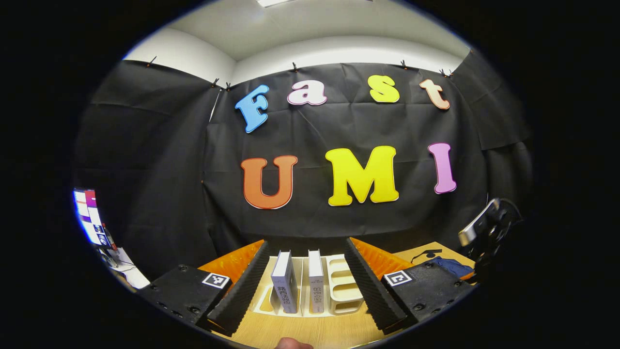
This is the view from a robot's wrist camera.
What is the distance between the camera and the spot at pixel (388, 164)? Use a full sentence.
Seen from the camera, the spot at pixel (388, 164) lies at a depth of 65.1 centimetres.
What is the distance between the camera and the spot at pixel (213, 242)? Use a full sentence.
Seen from the camera, the spot at pixel (213, 242) lies at a depth of 67.4 centimetres.
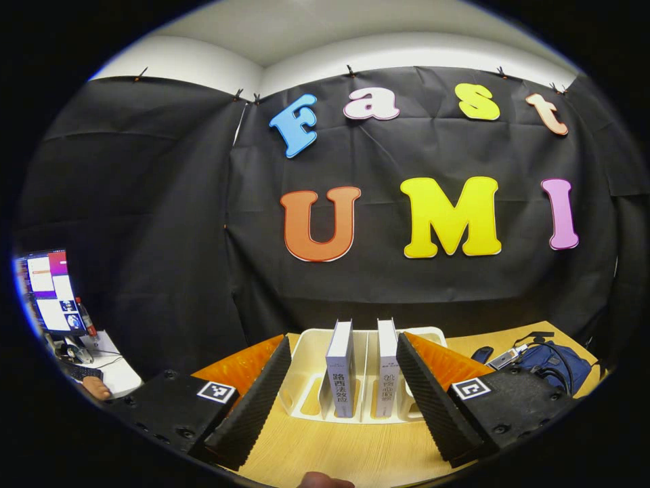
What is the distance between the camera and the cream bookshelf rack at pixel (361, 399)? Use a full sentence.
Seen from the camera, the cream bookshelf rack at pixel (361, 399) lies at a depth of 35.8 centimetres.
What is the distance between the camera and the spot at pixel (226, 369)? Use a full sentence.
Seen from the camera, the spot at pixel (226, 369) lies at a depth of 8.9 centimetres.
